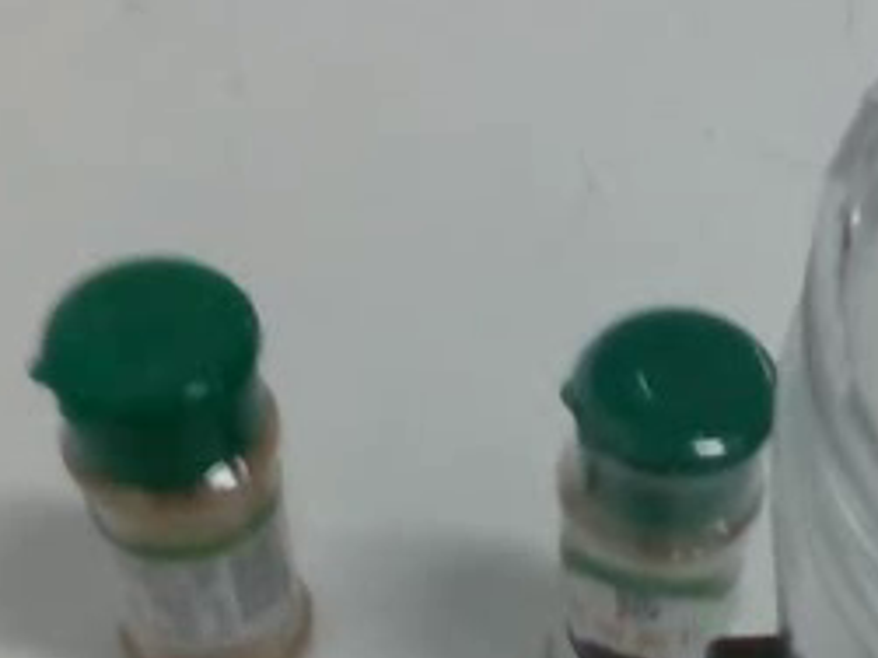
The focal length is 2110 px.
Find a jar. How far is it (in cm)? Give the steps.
Position in the image: (145, 362)
Opposite edges: (92, 511), (279, 450)
Apparent size = sqrt((279 - 92)^2 + (511 - 450)^2) = 197 px
True size ≈ 3.4 cm
Distance from the camera = focal length * true size / apparent size = 2110 * 3.4 / 197 = 36.4 cm
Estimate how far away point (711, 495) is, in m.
0.37
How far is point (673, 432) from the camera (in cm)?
35.8
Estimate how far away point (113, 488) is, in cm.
37.2
